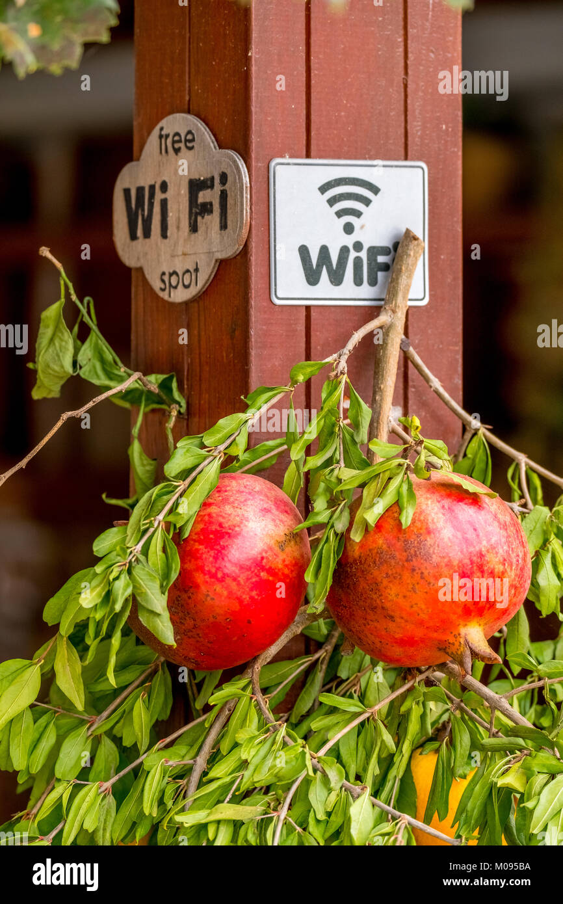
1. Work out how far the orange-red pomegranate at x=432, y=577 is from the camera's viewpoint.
~61.5 centimetres
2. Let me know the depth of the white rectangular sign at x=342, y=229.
~74.7 centimetres
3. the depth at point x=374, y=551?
~62.6 centimetres
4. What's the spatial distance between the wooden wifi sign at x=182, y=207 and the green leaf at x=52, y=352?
~11.1 centimetres
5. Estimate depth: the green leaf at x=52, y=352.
~77.9 centimetres
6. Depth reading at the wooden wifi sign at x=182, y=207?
~78.0 centimetres
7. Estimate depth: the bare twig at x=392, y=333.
~72.0 centimetres
